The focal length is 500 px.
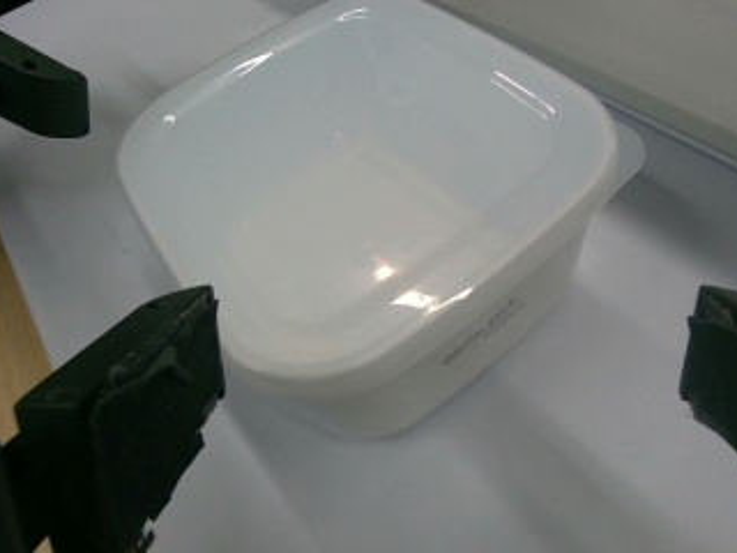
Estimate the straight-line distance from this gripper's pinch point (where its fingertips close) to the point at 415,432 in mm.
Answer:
62

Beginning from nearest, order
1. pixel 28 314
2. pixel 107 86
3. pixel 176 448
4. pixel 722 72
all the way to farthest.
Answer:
pixel 176 448 < pixel 722 72 < pixel 28 314 < pixel 107 86

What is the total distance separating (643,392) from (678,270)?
0.153 ft

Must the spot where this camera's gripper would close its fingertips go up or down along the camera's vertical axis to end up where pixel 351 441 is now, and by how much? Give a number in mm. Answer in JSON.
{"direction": "down", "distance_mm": 46}

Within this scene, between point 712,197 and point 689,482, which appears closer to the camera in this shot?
point 689,482

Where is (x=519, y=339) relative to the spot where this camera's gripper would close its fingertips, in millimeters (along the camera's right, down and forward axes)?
(33, 15, 52)

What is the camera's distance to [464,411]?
0.16 m

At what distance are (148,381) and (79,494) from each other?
1.5 cm

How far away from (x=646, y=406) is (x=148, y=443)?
13.6 centimetres

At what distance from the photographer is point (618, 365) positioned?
0.496 ft

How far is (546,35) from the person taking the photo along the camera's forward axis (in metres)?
0.22

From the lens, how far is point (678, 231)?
17.0 centimetres

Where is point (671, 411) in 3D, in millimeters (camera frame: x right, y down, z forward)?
(89, 40, 141)

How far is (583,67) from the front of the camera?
0.20 meters

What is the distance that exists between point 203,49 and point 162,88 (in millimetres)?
37

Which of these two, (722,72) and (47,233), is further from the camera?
(47,233)

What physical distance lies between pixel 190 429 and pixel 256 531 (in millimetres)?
93

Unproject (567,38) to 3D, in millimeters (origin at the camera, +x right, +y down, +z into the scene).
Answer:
(88, -105, 214)

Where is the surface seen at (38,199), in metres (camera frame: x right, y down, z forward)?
(-0.163, -0.038, 0.259)

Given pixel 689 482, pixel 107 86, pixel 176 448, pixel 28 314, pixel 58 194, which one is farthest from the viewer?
pixel 107 86

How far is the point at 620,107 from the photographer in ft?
0.65

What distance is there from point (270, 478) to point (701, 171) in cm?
18.8

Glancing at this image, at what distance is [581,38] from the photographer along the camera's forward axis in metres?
0.21

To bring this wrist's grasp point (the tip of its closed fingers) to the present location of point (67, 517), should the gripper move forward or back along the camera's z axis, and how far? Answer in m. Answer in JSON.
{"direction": "back", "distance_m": 0.051}

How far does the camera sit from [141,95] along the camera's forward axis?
0.29 meters

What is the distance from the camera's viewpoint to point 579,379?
15.2 cm

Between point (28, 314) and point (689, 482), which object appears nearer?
point (689, 482)
